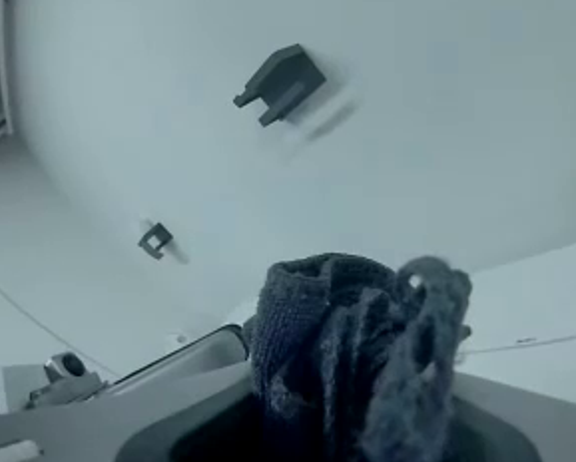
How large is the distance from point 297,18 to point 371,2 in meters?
0.16

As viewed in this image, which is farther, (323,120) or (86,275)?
(86,275)

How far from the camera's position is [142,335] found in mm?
2309

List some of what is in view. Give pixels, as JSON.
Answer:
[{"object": "cloth", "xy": [355, 357]}]

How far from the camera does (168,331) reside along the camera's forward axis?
242.5cm

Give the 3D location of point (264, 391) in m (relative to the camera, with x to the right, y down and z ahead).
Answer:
(-0.007, 0.045, 0.080)

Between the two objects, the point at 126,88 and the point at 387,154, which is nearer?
the point at 387,154

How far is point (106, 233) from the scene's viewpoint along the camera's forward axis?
2.10 metres

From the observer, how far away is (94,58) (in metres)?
0.96

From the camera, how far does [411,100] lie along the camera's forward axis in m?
0.53

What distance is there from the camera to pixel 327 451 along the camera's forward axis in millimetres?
73

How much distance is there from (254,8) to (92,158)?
4.285 ft

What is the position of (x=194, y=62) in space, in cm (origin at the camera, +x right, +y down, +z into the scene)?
(-26.8, -45.5, 75.0)

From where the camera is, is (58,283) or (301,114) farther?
(58,283)

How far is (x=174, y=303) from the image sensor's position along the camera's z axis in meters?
2.24

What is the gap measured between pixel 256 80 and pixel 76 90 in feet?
3.64

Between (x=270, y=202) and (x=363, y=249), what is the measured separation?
1.069ft

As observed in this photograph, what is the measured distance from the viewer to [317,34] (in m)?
0.54
